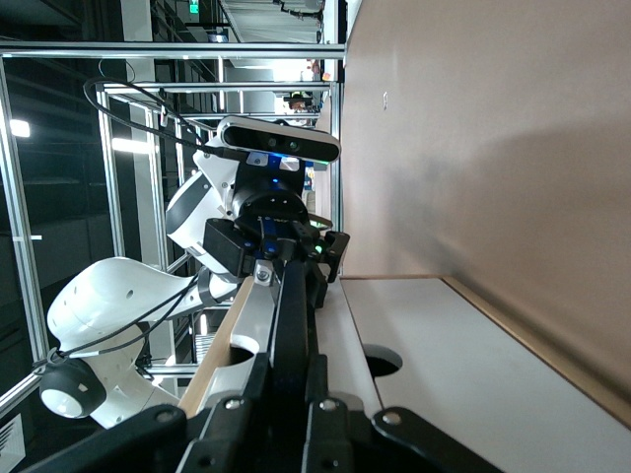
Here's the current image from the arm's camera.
- Tell me the distance between the camera and the handle seen at <289, 314>. Tell me briefly.
- The camera is 0.174 m from the handle seen at <289, 314>.
- Point <280, 302> — depth? Tell me briefly.
- Somewhere near 0.188 m.
- What's the depth to point <462, 48>? Tell me briefly.
- Around 0.347 m.
- Say the depth of point <17, 52>. Tell me briefly.
- It's about 1.199 m away.
- Give me the direct distance from point <481, 255> to point <528, 456>. Tell me briefly.
- approx 0.199 m
- What's the distance from my viewpoint to point <516, 392>? Tell me briefly.
- Approximately 0.175 m.
- distance from camera to point <360, 323>? Tell me briefly.
- Maybe 0.258 m.
